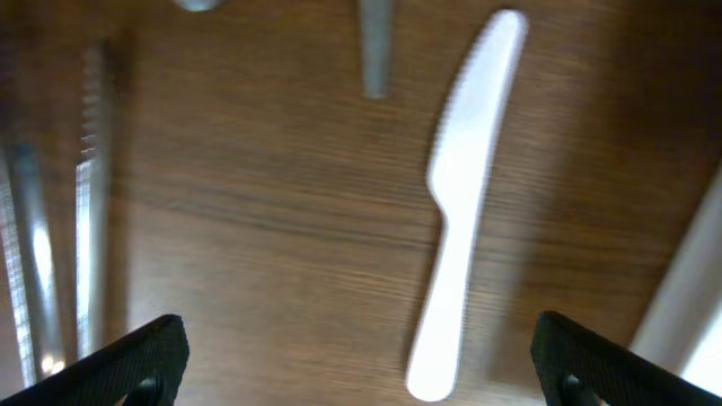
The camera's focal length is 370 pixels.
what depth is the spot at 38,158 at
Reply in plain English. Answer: Close to 6.0 inches.
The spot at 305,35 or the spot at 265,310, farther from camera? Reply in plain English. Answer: The spot at 265,310 is more distant.
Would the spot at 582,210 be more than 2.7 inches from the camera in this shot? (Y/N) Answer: Y
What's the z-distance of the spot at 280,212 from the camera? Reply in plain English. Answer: Estimated at 6.3 inches.
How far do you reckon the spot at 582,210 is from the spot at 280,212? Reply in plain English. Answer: approx 5.2 inches
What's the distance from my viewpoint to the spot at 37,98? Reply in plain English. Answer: I'd estimate 5.8 inches.
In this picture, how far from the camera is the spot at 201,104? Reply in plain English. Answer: The camera is 5.8 inches from the spot at 201,104.
